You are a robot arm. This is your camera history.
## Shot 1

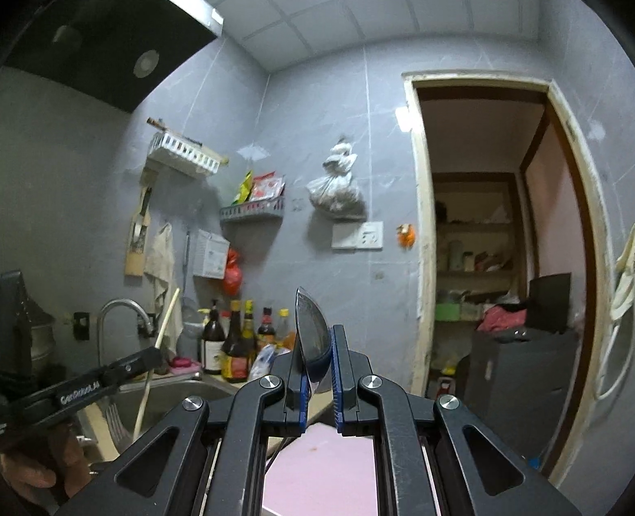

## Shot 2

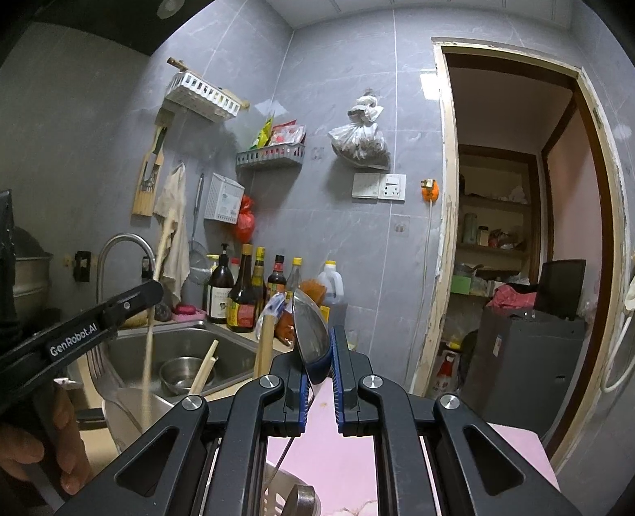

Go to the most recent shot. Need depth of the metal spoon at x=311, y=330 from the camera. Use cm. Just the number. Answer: 10.0
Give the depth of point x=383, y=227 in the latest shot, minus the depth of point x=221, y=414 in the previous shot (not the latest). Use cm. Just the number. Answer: 67.6
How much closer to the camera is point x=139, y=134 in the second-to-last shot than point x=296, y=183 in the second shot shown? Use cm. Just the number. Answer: 29.8
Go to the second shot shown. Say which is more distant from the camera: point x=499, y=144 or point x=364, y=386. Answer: point x=499, y=144
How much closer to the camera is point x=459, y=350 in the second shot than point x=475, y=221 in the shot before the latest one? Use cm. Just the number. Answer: 27.4
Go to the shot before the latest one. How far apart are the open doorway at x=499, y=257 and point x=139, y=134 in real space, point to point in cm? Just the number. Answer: 232.0
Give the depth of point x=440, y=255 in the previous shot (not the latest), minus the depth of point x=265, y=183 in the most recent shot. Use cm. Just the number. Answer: 89.0
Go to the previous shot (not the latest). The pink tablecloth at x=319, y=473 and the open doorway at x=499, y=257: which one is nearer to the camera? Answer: pink tablecloth
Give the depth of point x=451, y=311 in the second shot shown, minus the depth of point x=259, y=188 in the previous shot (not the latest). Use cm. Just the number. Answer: 78.0
